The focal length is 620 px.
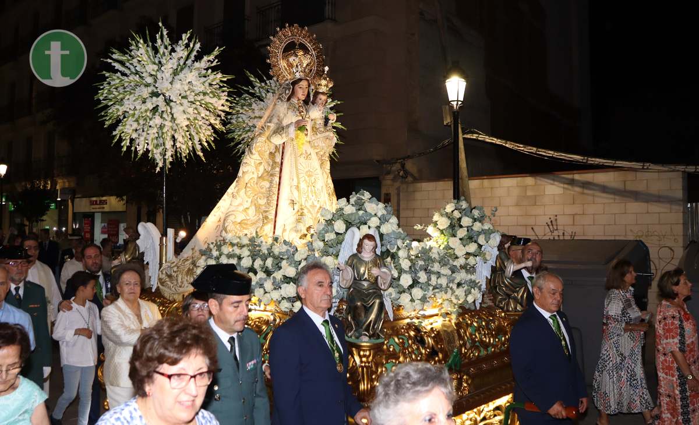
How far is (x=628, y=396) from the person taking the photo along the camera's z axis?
649cm

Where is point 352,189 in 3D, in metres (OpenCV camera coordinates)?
(0.10, -0.69, 18.42)

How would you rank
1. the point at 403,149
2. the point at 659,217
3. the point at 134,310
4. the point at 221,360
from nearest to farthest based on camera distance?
the point at 221,360
the point at 134,310
the point at 659,217
the point at 403,149

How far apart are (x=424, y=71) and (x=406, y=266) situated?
44.1 ft

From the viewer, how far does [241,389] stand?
3400 millimetres

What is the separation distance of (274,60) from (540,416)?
5509 millimetres

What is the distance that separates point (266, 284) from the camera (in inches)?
211

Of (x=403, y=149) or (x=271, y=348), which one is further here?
(x=403, y=149)

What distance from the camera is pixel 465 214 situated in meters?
6.50

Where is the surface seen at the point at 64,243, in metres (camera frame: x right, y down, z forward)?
(-7.28, 0.78, 15.74)

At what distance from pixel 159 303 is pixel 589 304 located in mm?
5638

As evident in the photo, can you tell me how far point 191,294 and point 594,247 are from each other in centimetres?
753

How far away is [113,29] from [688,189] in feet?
74.8

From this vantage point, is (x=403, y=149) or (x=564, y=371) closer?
(x=564, y=371)

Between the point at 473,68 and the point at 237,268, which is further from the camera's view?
the point at 473,68

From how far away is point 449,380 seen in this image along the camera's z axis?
2516mm

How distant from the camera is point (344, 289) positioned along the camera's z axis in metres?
5.45

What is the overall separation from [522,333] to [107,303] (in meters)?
4.16

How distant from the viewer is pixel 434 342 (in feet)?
16.9

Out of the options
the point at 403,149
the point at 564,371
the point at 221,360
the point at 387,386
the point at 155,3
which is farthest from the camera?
the point at 155,3

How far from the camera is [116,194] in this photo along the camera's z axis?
18.9 m

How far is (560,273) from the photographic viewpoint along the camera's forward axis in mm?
8805

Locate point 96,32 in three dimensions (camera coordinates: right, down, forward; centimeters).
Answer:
(-1125, -799, 2742)
